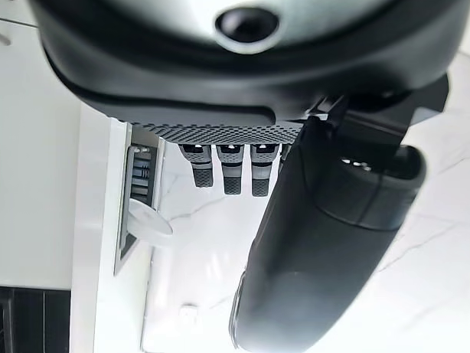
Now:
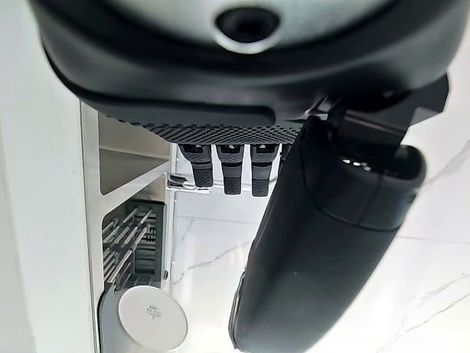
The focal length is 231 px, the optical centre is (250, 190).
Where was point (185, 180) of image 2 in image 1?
hidden
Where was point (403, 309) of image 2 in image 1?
hidden
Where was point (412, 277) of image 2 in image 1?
hidden
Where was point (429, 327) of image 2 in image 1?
hidden
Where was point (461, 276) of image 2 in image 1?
hidden
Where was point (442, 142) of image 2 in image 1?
hidden
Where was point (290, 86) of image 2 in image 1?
on the gripper
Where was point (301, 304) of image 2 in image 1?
on the gripper
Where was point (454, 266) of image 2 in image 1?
hidden
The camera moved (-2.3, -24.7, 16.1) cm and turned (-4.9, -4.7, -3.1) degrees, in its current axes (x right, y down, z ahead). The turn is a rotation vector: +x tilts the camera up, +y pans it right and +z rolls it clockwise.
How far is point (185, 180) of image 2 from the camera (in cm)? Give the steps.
In image 1: hidden, so can't triangulate
Depth by eye: about 56.6 cm
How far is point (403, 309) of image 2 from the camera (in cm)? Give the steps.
In image 1: hidden, so can't triangulate
Depth by eye: about 83.8 cm
